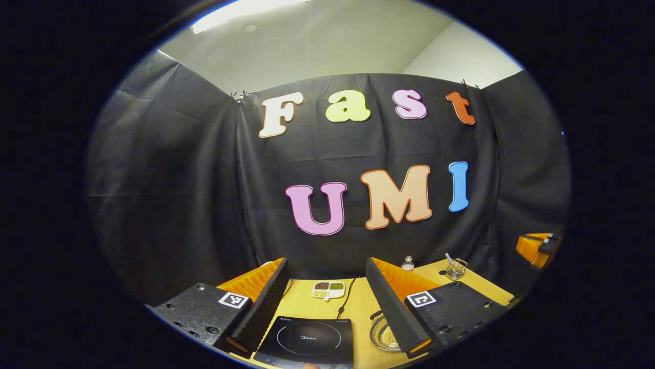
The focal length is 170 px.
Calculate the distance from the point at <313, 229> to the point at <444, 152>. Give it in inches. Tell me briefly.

The point at <444, 152> lies at a distance from the point at <313, 229> of about 32.8 in.

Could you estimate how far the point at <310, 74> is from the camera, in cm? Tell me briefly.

The point at <310, 74> lies at roughly 94.8 cm from the camera.

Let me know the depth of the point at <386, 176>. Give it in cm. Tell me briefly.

From where the picture was taken, the point at <386, 176> is about 73.4 cm away.

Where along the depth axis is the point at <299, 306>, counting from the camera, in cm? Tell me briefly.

The point at <299, 306> is at a depth of 53.9 cm.

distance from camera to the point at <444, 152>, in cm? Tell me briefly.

The point at <444, 152> is at a depth of 70.2 cm.

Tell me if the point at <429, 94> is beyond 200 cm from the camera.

nope

